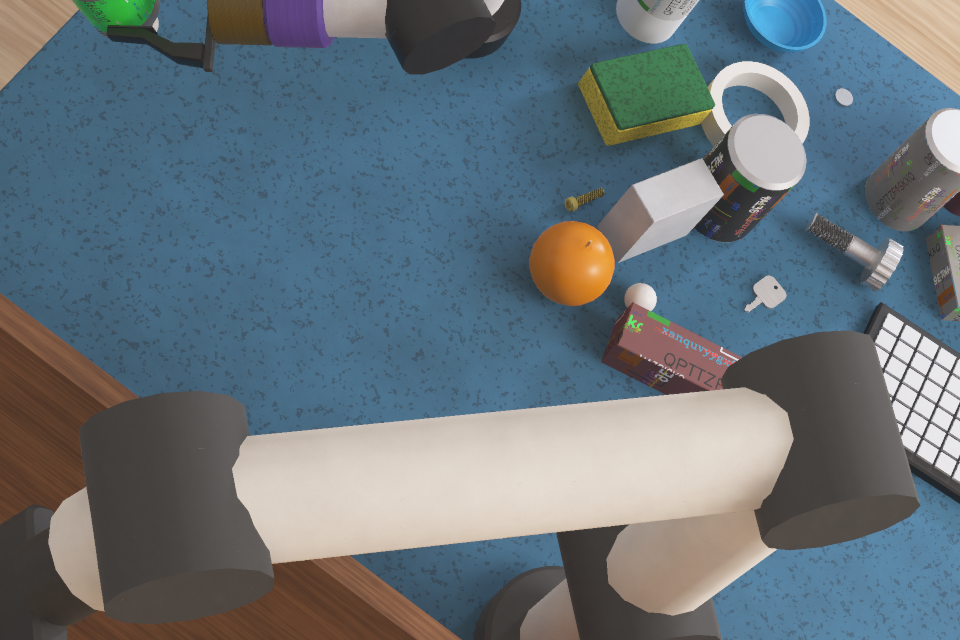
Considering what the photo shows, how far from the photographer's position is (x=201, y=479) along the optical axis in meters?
1.31

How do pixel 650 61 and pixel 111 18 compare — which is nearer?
pixel 111 18

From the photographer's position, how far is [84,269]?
6.063 feet

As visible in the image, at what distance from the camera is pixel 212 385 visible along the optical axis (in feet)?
6.05

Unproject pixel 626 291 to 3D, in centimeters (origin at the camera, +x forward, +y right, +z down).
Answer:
(199.6, 12.6, -2.4)

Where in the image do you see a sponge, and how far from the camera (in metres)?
(646, 94), 2.063 metres

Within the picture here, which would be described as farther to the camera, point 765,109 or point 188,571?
point 765,109

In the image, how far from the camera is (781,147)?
1.99m

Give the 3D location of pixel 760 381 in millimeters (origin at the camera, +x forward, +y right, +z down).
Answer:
(1423, 172, 38)

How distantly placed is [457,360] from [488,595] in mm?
203

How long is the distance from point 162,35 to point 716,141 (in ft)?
1.67

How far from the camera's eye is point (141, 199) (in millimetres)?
1891

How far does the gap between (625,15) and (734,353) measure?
1.142 ft

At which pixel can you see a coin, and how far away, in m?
[843,97], 2.181 m

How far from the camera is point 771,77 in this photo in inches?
84.00

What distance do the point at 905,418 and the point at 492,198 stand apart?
0.41m

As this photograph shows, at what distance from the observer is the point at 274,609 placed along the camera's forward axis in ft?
5.36

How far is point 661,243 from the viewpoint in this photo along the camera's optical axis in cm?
203.7

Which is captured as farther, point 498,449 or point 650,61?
point 650,61
